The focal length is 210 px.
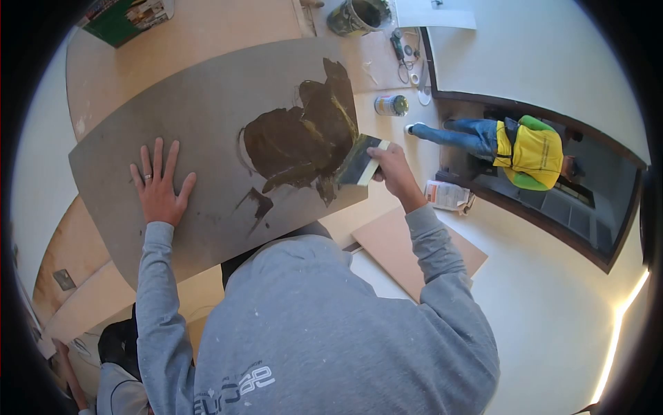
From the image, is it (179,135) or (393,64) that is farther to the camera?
(393,64)

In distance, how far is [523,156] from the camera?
0.926m

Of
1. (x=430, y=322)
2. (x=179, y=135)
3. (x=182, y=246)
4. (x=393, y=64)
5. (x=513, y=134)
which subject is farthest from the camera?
(x=393, y=64)

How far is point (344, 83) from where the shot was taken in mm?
423

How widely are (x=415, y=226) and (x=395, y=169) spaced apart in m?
0.118

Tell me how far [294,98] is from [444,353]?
499mm

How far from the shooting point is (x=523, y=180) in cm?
103.1

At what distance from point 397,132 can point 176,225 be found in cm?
171.9

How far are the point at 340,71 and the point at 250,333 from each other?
539 millimetres

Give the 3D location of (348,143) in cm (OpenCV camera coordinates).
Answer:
(3.2, -18.2, 49.4)

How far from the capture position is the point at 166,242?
316 mm

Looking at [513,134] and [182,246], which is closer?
[182,246]

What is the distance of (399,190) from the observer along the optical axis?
1.318ft

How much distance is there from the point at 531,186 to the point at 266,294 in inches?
67.19

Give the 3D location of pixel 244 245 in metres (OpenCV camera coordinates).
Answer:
(-0.219, 0.066, 0.478)

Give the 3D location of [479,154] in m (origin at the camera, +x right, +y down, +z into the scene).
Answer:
(1.064, -0.472, 1.246)

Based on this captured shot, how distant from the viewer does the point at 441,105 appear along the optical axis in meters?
1.665

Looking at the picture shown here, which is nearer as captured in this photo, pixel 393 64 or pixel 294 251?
pixel 294 251

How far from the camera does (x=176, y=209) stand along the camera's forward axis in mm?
342

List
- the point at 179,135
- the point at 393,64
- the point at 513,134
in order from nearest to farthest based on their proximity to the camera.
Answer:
the point at 179,135 < the point at 513,134 < the point at 393,64

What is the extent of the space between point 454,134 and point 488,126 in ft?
1.049

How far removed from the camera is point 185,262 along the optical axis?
40.8 centimetres

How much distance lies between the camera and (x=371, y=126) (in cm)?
145.9
